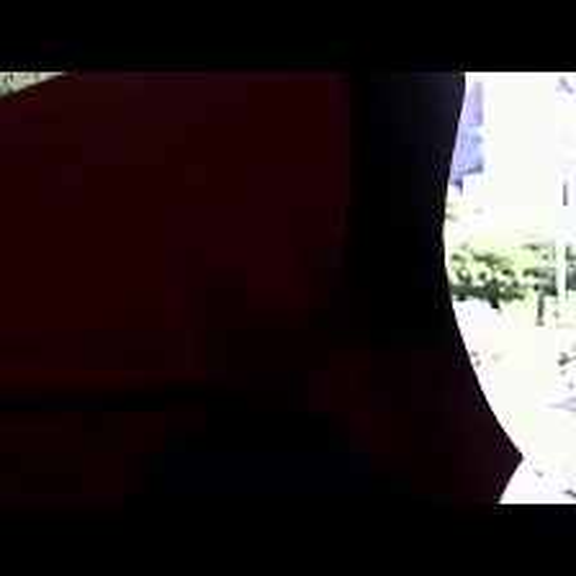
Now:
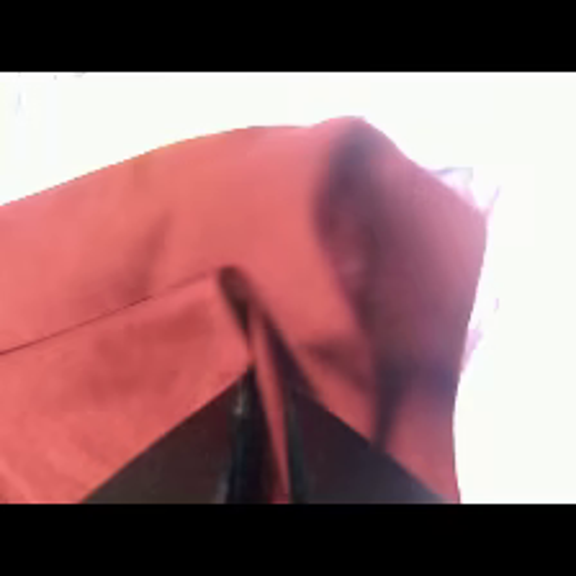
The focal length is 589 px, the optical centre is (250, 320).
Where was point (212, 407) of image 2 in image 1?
on the gripper
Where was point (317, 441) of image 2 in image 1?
on the gripper
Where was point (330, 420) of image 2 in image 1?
on the gripper
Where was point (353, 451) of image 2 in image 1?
on the gripper
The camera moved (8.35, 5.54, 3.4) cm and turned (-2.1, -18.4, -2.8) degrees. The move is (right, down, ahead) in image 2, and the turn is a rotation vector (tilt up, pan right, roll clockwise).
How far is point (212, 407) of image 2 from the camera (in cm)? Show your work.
In image 1: it moves with the camera, so can't triangulate
Estimated depth ≈ 14.3 cm
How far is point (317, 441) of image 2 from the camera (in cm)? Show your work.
In image 1: it moves with the camera, so can't triangulate
Estimated depth ≈ 12.6 cm
